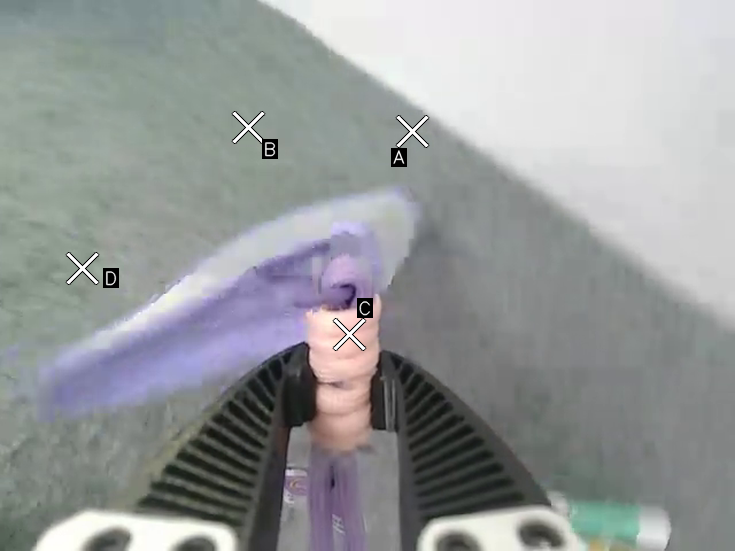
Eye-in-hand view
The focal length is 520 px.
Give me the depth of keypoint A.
approximately 0.447 meters
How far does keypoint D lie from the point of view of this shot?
approximately 0.330 meters
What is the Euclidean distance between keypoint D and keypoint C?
approximately 0.279 meters
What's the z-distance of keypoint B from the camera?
approximately 0.409 meters
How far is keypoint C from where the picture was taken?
approximately 0.119 meters
